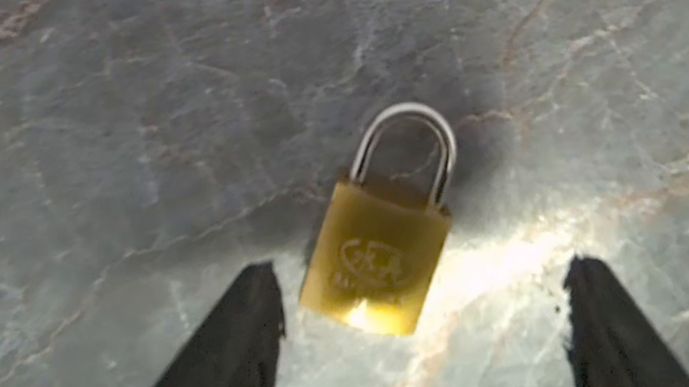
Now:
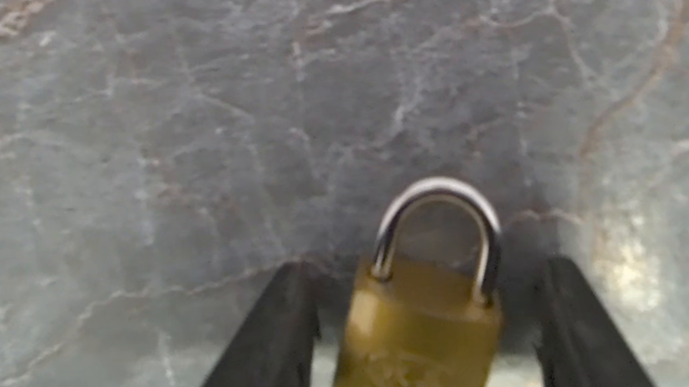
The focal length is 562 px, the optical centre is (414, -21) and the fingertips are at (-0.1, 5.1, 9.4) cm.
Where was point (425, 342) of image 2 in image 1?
[389, 234]
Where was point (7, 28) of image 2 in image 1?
[7, 31]
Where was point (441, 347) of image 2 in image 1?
[402, 239]
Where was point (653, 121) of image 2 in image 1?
[554, 28]
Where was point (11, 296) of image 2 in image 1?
[28, 276]
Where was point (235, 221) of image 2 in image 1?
[230, 168]
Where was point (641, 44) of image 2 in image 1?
out of view
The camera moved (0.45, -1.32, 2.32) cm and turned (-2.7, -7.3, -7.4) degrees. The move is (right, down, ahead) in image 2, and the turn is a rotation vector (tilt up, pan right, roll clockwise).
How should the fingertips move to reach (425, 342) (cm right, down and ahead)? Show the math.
Match in image 1: (389, 234)
Lens distortion: small
With the camera's turn undone = (389, 234) rotated by (2.7, 7.3, 7.4) degrees = (430, 202)
Parallax in y = 202 − 342 = -140 px
Pixels from centre = 202 − (-21) = 223 px
Depth = (focal length × move down − pixels from centre × move ahead) ÷ parallax = (562 × (-1.32) − 223 × 2.32) ÷ (-140) = (-741.84 − 517.36) ÷ (-140) = -1259.2 ÷ (-140) = 9.0 cm
Right of the camera ≈ 0.2 cm
Down from the camera ≈ 5.5 cm
From the fingertips = (right, down, depth) − fingertips = (0.2, 5.5, 9.0) − (-0.1, 5.1, 9.4) = (0.3, 0.4, -0.4) cm
Is that point where the fingertips would close? yes
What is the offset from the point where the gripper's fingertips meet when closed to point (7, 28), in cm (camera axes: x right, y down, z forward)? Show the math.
Match in image 1: (7, 31)
Lens distortion: small
With the camera's turn undone = (7, 31) rotated by (2.7, 7.3, 7.4) degrees = (106, -43)
Parallax in x = 106 − 7 = 99 px
Pixels from centre = 106 − 414 = -308 px
Depth = (focal length × move right − pixels from centre × move ahead) ÷ parallax = (562 × 0.45 − (-308) × 2.32) ÷ 99 = (252.9 − (-714.56)) ÷ 99 = 967.46 ÷ 99 = 9.8 cm
Right of the camera = (x − centre x) × depth ÷ focal length = (7 − 414) × 9.8 ÷ 562 = -7.1 cm
Down from the camera = (y − centre y) × depth ÷ focal length = (28 − (-21)) × 9.8 ÷ 562 = 0.9 cm
From the fingertips = (right, down, depth) − fingertips = (-7.1, 0.9, 9.8) − (-0.1, 5.1, 9.4) = (-7.0, -4.2, 0.4) cm
Is that point where the fingertips would close? no
